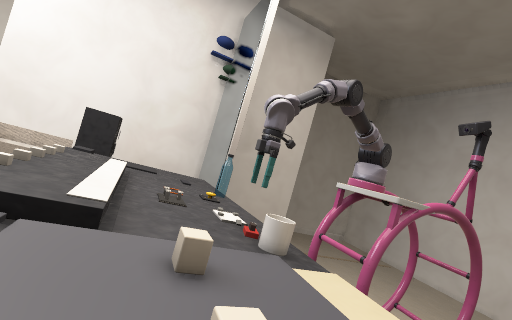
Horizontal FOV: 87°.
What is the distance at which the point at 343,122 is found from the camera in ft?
17.510

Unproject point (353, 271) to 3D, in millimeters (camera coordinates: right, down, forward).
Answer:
(1266, 1448, 3536)

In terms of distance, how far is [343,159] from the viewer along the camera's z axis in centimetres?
541.6

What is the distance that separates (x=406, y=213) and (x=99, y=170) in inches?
47.70

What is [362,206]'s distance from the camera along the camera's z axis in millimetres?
5361

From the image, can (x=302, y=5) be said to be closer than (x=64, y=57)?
No

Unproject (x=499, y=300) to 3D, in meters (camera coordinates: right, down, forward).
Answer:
(2.852, 1.646, 3.190)

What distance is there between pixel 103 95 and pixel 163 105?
574mm

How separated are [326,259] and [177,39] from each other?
3332mm

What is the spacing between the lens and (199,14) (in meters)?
3.019

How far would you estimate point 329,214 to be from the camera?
55.20 inches

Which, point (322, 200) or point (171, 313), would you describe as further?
point (322, 200)

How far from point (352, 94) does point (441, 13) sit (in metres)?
2.630

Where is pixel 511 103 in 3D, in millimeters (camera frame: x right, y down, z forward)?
(3377, -747, 3599)

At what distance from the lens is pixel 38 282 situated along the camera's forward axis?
0.684 feet

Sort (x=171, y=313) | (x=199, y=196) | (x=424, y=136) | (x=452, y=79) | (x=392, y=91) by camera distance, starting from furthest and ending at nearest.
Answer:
(x=392, y=91) → (x=424, y=136) → (x=452, y=79) → (x=199, y=196) → (x=171, y=313)

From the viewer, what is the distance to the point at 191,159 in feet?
10.248

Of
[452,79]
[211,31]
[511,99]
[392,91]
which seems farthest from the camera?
[392,91]

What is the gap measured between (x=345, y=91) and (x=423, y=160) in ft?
13.801

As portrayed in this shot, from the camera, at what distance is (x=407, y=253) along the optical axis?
431.2cm

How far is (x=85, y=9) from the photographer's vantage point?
261.2 centimetres

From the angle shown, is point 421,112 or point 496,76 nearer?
point 496,76

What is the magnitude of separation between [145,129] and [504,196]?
14.393ft
